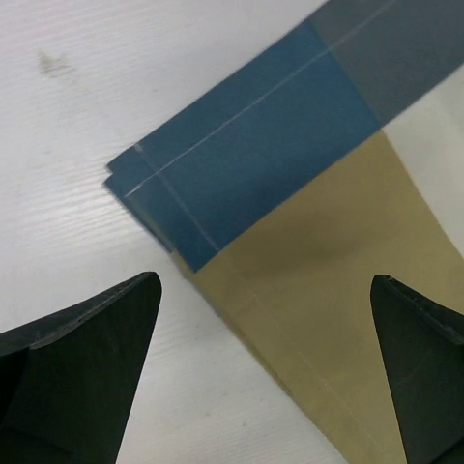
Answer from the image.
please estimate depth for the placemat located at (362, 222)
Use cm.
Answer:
23.7
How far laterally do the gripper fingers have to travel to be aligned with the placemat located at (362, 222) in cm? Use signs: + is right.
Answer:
5.7
